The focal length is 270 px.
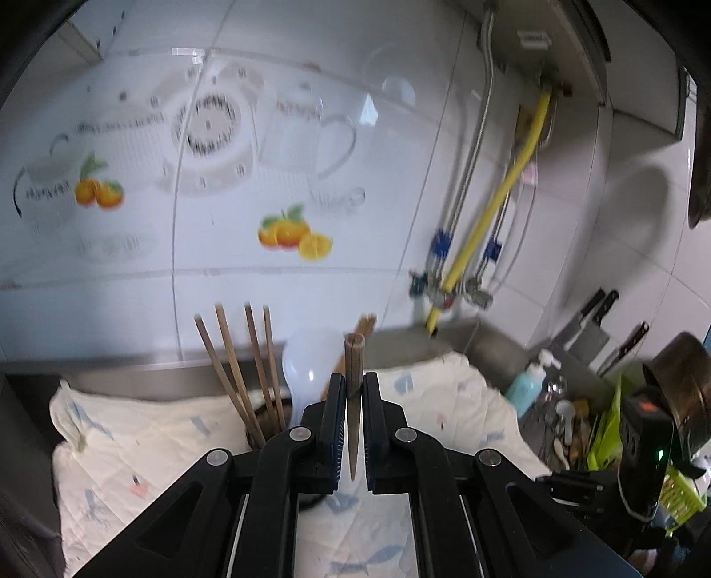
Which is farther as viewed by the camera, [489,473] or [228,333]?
[228,333]

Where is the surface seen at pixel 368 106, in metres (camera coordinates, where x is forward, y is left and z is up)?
(0.270, -0.015, 0.248)

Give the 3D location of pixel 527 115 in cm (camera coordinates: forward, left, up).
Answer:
(39.4, -37.3, 41.8)

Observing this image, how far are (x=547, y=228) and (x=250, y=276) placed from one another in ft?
1.923

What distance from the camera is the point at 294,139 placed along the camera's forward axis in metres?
0.254

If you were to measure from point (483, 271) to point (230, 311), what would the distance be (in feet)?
1.490

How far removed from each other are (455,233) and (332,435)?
459 mm

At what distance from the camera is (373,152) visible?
1.014ft

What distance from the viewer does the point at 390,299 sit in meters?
0.461

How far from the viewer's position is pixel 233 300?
31.5 centimetres

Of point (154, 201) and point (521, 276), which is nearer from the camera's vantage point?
point (154, 201)

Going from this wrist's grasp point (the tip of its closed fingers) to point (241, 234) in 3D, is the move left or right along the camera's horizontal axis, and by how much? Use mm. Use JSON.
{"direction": "left", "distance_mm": 128}

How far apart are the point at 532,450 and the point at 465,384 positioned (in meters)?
0.218

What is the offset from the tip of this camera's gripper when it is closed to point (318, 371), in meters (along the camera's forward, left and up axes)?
(0.166, 0.041, -0.035)

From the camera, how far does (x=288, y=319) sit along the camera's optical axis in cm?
37.4

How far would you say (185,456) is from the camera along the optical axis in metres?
0.272

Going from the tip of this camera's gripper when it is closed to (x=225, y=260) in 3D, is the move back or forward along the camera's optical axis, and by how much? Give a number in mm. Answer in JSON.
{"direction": "forward", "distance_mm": 154}

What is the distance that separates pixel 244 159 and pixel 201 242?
0.329ft

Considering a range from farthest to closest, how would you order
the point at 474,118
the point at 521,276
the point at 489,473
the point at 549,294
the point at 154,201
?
the point at 521,276
the point at 549,294
the point at 474,118
the point at 154,201
the point at 489,473

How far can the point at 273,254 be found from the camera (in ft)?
1.032

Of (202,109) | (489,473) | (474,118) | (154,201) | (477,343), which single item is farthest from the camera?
(477,343)

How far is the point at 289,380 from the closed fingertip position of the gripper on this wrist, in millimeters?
186

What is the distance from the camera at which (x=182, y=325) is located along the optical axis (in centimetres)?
29.1

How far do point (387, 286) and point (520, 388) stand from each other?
367 mm

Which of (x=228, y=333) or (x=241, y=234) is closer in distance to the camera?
(x=228, y=333)

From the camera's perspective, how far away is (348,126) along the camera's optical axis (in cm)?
27.4

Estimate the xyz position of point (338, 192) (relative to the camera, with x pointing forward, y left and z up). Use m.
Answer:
(0.317, 0.022, 0.143)
